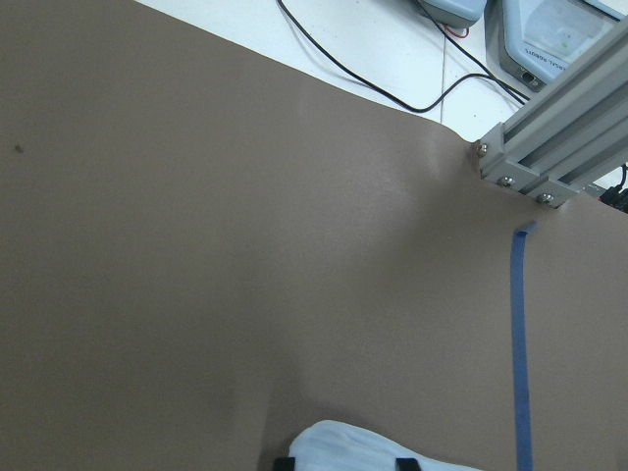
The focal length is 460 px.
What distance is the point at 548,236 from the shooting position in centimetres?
30.7

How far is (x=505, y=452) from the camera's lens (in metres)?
0.23

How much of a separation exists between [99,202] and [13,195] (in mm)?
34

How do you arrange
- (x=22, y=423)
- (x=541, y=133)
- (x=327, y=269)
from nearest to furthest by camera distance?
(x=22, y=423), (x=327, y=269), (x=541, y=133)

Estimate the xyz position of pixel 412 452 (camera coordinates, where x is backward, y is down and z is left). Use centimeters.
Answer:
(-21.1, 9.9, -4.5)

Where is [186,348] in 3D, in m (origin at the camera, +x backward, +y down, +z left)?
(-0.196, 0.048, 0.055)

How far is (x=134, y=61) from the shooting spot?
247 millimetres

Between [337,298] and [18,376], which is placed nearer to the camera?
[18,376]

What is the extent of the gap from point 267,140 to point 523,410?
0.20 metres

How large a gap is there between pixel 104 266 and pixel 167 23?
15.3cm

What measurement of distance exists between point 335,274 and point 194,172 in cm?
8.9

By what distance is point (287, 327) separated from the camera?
217 millimetres

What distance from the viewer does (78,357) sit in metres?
0.18

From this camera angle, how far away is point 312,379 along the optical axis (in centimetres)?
21.1

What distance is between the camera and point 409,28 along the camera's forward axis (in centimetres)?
53.1

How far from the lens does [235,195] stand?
0.772 feet

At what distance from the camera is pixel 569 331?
0.918 ft

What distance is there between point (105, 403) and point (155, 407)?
0.062 ft

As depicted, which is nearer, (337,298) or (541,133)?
(337,298)

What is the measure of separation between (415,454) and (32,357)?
0.552 feet

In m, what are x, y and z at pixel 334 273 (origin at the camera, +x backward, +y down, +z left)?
(-0.237, 0.018, -0.010)

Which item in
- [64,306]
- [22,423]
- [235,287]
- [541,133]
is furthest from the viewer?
[541,133]
